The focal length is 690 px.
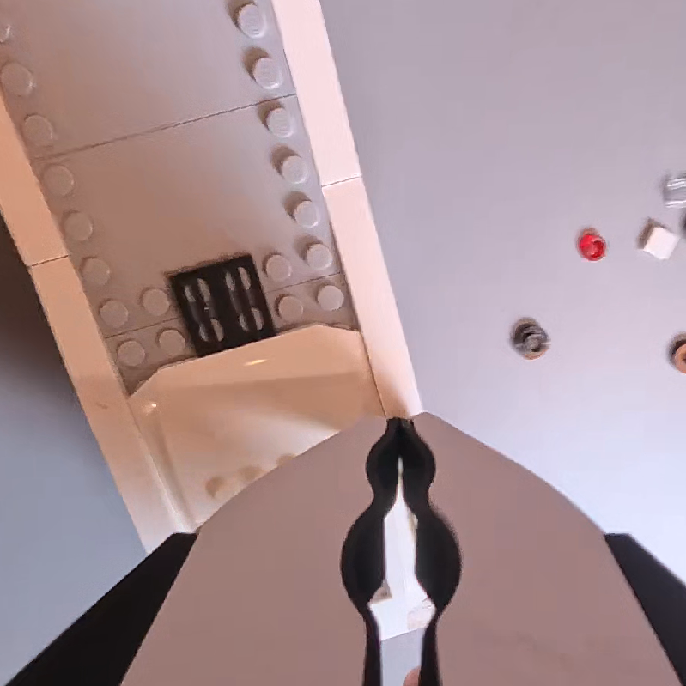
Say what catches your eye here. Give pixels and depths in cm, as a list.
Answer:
- vehicle (149,143): 13.5 cm

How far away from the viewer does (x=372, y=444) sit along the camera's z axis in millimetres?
116

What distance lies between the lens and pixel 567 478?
0.238 metres

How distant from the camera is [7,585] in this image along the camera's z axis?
22.7cm

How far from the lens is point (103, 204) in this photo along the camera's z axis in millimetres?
136

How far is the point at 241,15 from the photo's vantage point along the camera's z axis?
0.132 metres

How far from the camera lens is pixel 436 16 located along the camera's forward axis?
207mm

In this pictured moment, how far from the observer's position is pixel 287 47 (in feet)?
0.440
